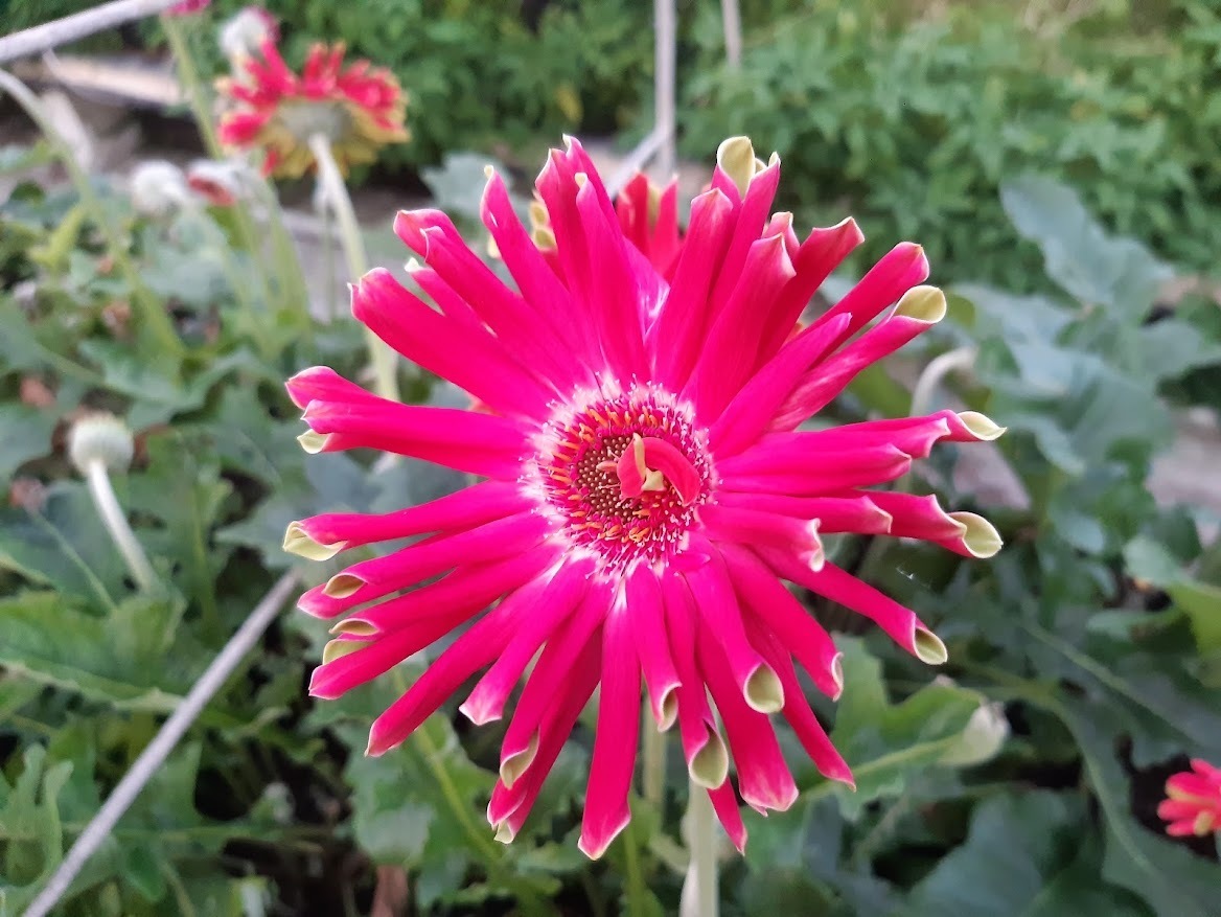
> I need the width of the gerbera flower head near [626, 485].
1) 95 mm 2) 48 mm
1
> I need the width of the flower center disc near [600, 484].
1) 59 mm 2) 93 mm 3) 24 mm 4) 38 mm
3
> How far off is the gerbera flower head near [626, 485] from the narrow tubular petal near [612, 739]?
1) 59 mm 2) 33 mm 3) 10 mm 4) 19 mm
2
> How much length does the narrow tubular petal near [612, 739] have?
1) 5 mm 2) 9 mm 3) 17 mm 4) 32 mm
4
